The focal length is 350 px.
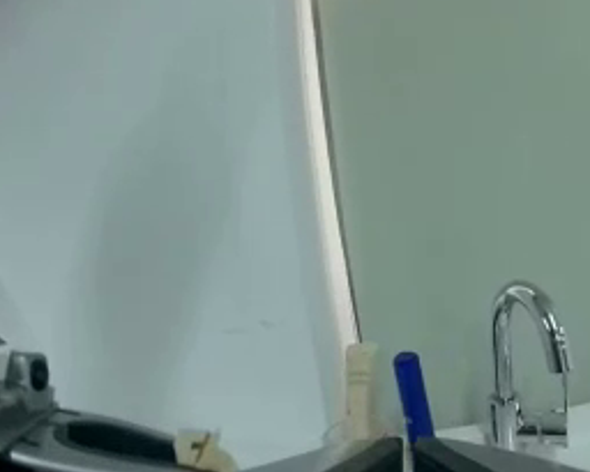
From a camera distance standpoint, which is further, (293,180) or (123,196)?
(123,196)

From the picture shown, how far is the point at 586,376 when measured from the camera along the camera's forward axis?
430 mm

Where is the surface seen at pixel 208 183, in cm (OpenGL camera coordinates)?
(-13.6, 8.2, -56.6)

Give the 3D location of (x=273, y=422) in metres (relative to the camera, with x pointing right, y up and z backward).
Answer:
(-0.046, -0.282, -0.508)

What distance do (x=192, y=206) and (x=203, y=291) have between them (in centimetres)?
13.4

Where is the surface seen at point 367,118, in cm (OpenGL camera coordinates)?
(12.4, 21.7, -61.9)

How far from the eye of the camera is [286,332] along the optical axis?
19.73 inches

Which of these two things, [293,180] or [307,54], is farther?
[307,54]

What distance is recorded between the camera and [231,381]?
1.765ft

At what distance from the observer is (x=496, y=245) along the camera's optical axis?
20.23 inches

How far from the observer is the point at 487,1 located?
54.0 centimetres

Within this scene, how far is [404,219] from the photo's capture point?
0.581 metres

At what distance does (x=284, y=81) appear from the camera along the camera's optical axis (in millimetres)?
541

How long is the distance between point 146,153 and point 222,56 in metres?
0.206

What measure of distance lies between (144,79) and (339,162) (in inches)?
15.64

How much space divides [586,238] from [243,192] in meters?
0.572

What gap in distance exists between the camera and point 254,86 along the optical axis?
1.795ft

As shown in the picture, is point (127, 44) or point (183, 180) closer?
point (183, 180)

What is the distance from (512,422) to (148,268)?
0.595 metres

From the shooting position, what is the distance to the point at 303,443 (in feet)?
1.601

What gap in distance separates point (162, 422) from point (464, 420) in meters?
0.542
